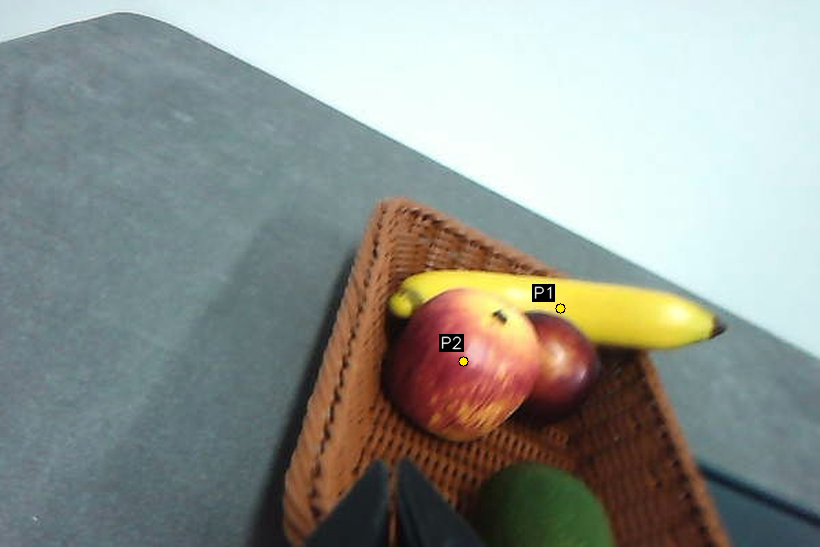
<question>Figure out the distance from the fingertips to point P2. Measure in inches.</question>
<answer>6.4 inches</answer>
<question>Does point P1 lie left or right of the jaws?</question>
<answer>right</answer>
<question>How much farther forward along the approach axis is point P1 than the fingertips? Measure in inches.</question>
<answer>10.0 inches</answer>
